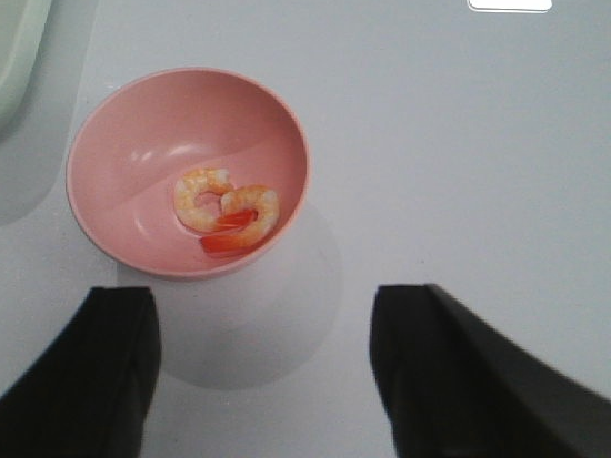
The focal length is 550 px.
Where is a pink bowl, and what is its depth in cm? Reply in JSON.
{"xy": [172, 122], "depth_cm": 35.1}
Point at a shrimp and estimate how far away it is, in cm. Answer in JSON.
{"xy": [257, 197], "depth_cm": 33.7}
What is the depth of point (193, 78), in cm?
33.8
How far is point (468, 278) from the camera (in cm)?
33.6
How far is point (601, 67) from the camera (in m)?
0.419
